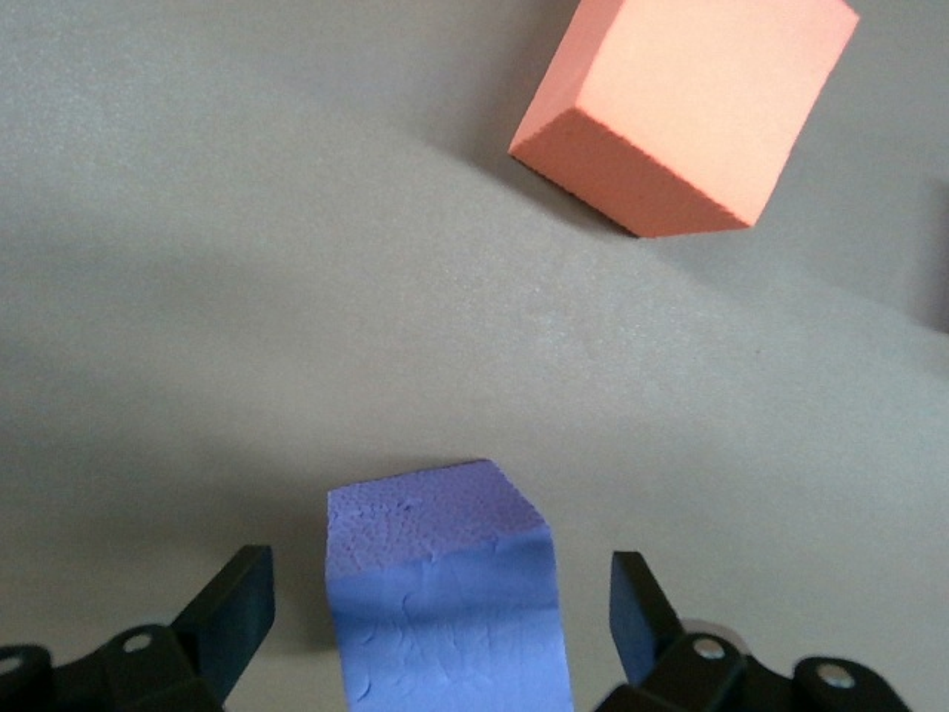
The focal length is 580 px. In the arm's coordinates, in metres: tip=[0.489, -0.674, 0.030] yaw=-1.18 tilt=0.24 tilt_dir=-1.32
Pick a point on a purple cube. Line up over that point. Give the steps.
Purple cube: at (429, 519)
Going straight down, the gripper lands at: (442, 579)
Offset right in the image ~ -0.003 m
Offset up in the image ~ 0.021 m
Image right, in the arm's axes = (cos(yaw), sin(yaw)) = (cos(-1.18), sin(-1.18)) = (0.381, -0.925)
Image up, in the arm's axes = (-sin(yaw), cos(yaw)) = (0.925, 0.381)
Move = offset right * image right + offset up * image up = -0.003 * (0.381, -0.925) + 0.021 * (0.925, 0.381) = (0.018, 0.011) m
New position = tip + move = (0.489, -0.674) + (0.018, 0.011) = (0.507, -0.663) m
Distance to move = sqrt(0.018**2 + 0.011**2) = 0.021 m
Already lined up (within 0.02 m)? 0.021 >= 0.02, so no
